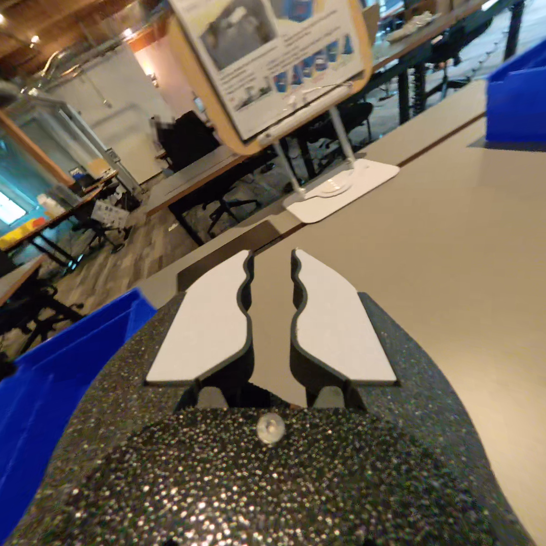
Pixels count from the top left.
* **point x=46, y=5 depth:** 3.83 metres.
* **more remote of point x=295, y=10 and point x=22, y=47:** Point x=22, y=47.
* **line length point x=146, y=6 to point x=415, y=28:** 5.76 metres.
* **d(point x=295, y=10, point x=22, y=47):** 6.94 metres.
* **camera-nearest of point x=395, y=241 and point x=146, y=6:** Point x=395, y=241.
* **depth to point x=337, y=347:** 0.07 metres.
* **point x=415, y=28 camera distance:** 1.71 metres.
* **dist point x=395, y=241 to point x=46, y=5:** 6.89 metres.
